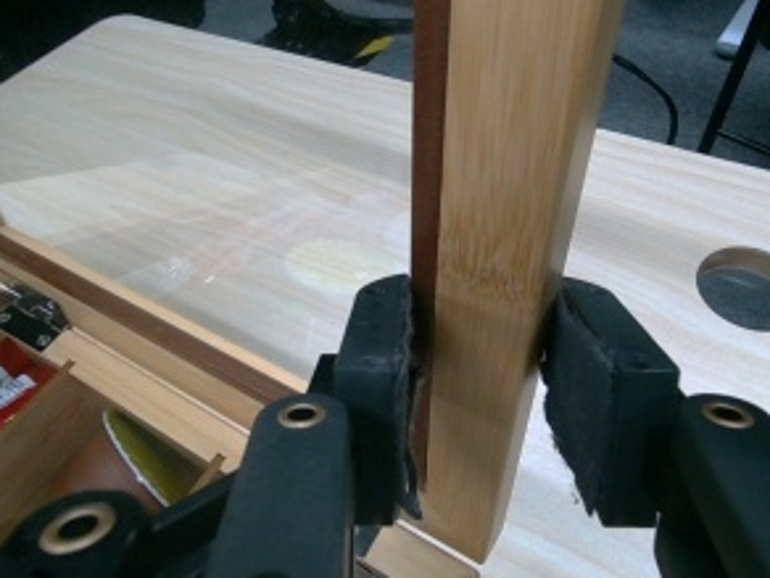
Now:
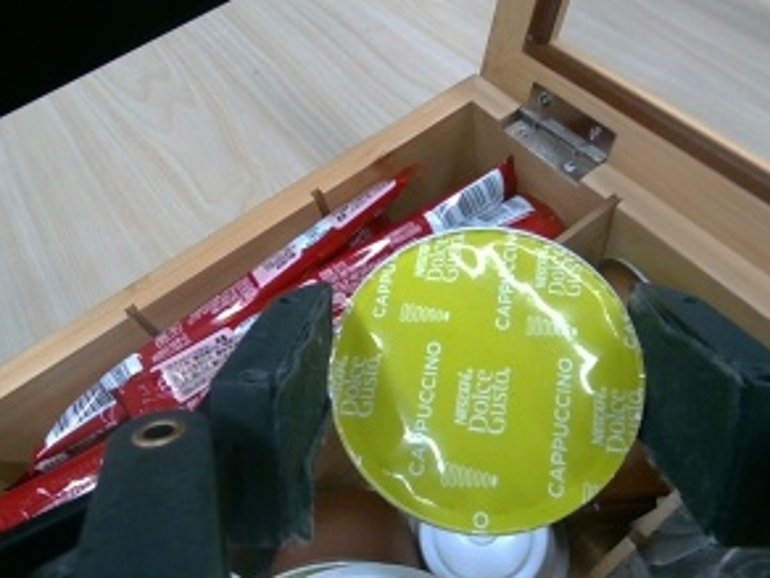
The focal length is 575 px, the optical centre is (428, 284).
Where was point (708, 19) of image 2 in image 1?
[281, 123]
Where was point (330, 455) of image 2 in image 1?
out of view
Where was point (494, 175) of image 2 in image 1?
out of view
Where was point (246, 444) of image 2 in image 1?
on the gripper
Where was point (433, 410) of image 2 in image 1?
out of view
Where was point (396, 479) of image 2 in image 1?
out of view
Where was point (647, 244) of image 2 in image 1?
[101, 399]
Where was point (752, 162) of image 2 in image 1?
[149, 307]
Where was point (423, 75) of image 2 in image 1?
hidden
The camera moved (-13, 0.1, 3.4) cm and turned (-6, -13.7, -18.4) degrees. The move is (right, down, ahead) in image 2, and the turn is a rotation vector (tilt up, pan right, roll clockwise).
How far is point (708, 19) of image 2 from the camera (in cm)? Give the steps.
Match in image 1: (281, 123)
Lens distortion: small
Corrected for the turn = (281, 123) rotated by (6, 13.7, 18.4) degrees = (485, 43)
Parallax in x = 485 - 708 = -223 px
Pixels from centre = 485 - 428 = 57 px
Depth = (focal length × move right - pixels from centre × move ahead) / parallax = (575 × (-13) - 57 × 3.4) / (-223) = (-7475 - 193.8) / (-223) = -7668.8 / (-223) = 34.4 cm
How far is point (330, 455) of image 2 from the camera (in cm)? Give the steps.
Match in image 1: out of view, so can't triangulate
Depth by eye ≈ 16.3 cm
